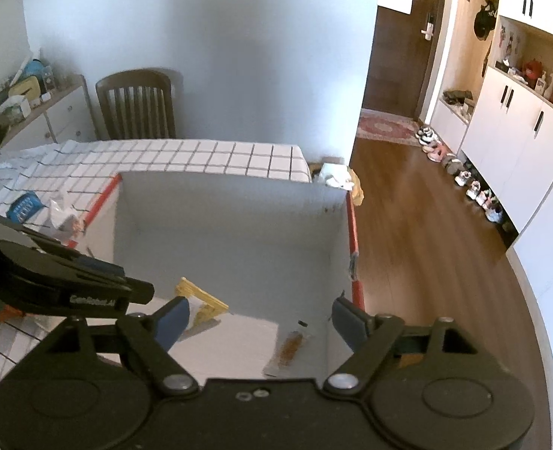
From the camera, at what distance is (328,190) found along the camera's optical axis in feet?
1.004

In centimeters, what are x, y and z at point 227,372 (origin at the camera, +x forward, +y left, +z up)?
(25.8, 5.0, -15.2)

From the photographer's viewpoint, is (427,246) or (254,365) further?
(427,246)

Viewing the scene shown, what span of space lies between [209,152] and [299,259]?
0.310 m

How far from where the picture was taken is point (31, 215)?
1.296 ft

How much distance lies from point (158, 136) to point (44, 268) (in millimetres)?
1235

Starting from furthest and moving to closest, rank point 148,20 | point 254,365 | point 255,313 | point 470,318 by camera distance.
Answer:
point 470,318 → point 148,20 → point 255,313 → point 254,365

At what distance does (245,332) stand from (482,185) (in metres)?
2.286

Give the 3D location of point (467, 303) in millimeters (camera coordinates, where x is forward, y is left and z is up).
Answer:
(1177, -1010, -394)

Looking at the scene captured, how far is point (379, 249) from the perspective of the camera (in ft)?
4.660

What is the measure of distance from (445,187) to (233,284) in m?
2.116

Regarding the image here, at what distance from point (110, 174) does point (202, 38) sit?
80.1cm

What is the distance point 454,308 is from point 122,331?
1.488 m

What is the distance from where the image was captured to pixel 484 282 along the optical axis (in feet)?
4.178

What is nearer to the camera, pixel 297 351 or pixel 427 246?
pixel 297 351

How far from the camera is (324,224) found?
13.29 inches

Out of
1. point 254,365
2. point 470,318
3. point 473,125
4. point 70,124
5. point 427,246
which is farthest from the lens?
point 473,125

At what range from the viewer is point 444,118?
2239 millimetres

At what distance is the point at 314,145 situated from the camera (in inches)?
50.75

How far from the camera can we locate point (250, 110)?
46.19 inches

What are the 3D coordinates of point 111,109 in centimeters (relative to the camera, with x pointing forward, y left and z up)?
(112.4, 80.0, 58.1)

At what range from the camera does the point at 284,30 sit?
0.912 meters

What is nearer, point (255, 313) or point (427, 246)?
point (255, 313)
